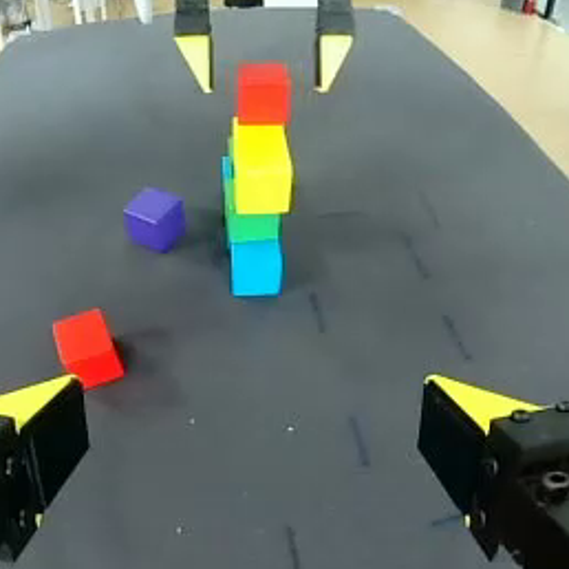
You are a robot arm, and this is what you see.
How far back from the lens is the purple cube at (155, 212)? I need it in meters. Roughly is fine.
It's about 0.31 m away.
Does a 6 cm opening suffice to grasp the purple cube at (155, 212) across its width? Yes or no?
yes
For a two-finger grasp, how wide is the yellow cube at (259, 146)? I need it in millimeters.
The yellow cube at (259, 146): about 31 mm.
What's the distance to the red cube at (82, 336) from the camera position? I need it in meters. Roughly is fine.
It's roughly 0.24 m from the lens.
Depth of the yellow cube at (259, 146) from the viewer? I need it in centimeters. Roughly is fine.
Somewhere near 27 cm.
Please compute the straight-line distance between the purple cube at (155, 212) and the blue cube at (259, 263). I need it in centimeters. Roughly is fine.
roughly 8 cm
